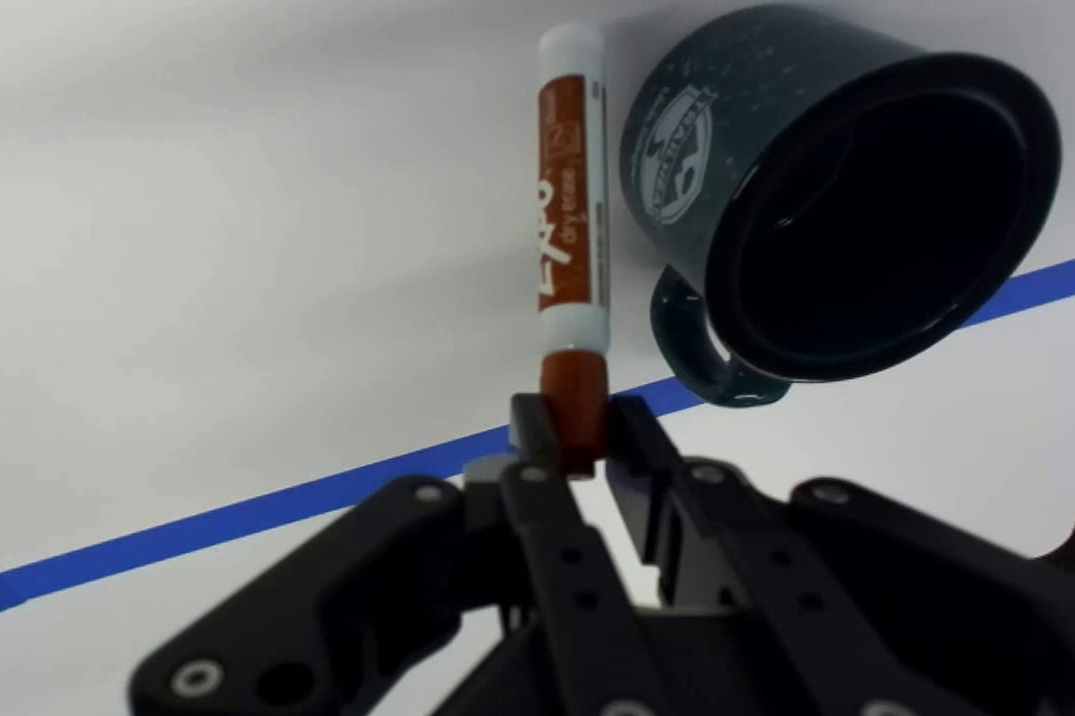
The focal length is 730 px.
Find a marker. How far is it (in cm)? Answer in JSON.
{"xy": [573, 46], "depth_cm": 19.1}
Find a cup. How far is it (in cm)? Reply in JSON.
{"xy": [840, 156], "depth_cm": 27.4}
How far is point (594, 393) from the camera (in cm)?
16.4
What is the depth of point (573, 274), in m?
0.172
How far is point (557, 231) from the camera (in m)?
0.176
